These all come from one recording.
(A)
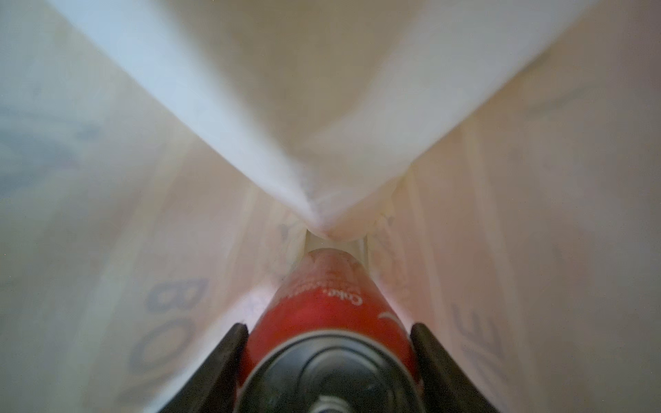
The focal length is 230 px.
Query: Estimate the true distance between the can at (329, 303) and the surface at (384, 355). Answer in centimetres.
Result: Roughly 2.0 centimetres.
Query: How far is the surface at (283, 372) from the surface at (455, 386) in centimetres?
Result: About 4.7 centimetres, straight-line.
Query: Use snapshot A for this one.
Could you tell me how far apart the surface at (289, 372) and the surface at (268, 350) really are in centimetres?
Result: Around 0.8 centimetres, point to point.
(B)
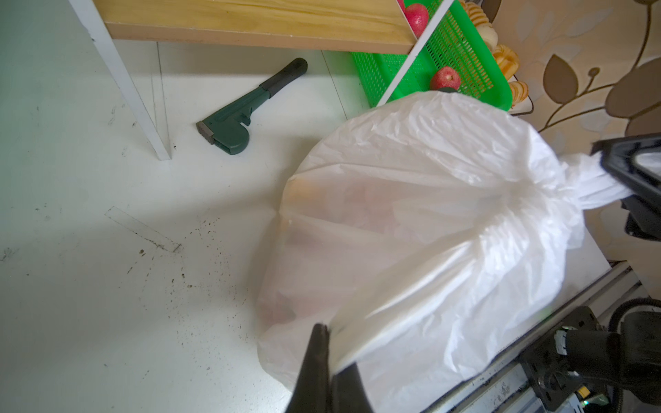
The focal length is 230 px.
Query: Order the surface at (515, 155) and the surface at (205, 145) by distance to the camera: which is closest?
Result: That's the surface at (515, 155).
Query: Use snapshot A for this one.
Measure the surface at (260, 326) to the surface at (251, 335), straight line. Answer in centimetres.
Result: Approximately 0.7 centimetres.
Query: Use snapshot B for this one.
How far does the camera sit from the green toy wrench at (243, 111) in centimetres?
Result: Roughly 32.9 centimetres from the viewpoint.
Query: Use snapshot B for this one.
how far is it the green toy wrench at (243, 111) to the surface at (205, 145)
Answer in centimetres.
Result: About 6.9 centimetres.
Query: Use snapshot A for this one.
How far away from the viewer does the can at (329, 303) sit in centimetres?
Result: 7.1 centimetres, roughly.
